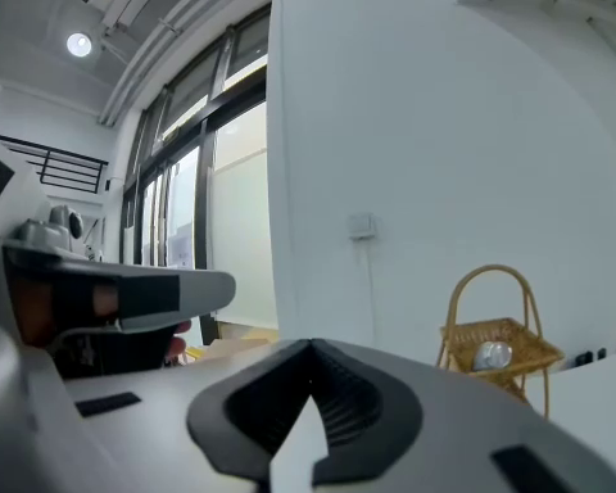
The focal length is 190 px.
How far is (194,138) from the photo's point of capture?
1.722 m

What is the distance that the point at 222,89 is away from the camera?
1663 mm

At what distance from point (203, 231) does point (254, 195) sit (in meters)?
0.587

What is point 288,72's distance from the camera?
0.835 metres

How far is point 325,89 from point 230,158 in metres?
1.055

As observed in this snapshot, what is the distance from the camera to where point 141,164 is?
2252mm

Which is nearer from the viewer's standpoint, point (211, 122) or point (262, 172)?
point (262, 172)

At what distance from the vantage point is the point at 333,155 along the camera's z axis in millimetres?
704

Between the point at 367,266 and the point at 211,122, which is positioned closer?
the point at 367,266

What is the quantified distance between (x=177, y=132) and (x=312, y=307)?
2.339 m

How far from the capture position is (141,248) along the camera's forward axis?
2.198 meters

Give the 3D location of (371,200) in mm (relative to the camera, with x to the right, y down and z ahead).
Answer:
(217, -156, 635)

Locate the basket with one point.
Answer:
[517, 340]

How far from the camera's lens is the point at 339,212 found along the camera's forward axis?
684 millimetres

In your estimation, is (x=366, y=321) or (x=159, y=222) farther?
(x=159, y=222)

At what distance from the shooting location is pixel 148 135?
98.78 inches

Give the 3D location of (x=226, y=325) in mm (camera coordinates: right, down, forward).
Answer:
(-647, 627, 1426)

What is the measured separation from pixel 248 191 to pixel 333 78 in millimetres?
913
